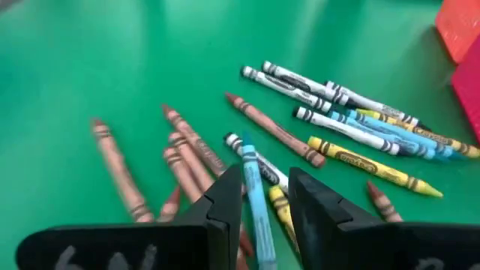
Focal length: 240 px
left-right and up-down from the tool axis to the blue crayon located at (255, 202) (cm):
0.3 left, then 2.9 down
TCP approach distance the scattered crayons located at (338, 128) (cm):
7.7
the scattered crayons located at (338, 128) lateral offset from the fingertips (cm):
6.2 right
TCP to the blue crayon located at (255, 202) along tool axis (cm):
2.1
